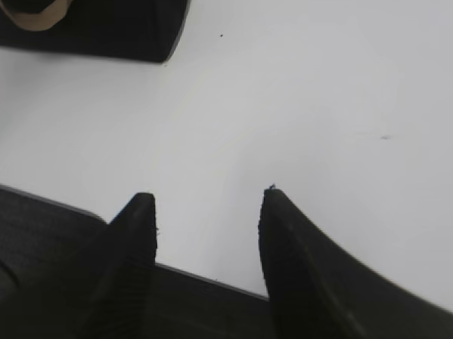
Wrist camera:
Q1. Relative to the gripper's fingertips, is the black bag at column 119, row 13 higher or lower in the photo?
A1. higher

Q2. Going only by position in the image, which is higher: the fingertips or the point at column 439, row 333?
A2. the fingertips

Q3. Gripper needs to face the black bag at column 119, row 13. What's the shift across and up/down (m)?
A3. left: 0.083m / up: 0.038m

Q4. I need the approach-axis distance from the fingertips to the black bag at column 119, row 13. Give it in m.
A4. 0.294m

